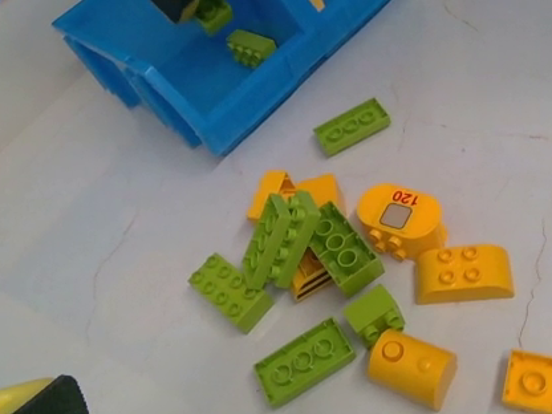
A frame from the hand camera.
Prompt: If this image is rotated 90 degrees counterclockwise, would the orange square end up above or below the gripper?
Response: above

Prompt: Suppose the orange square is slid to the left in the camera's view while the gripper stays still. Relative to the gripper, is the orange square moving toward it or away from it?
Response: toward it

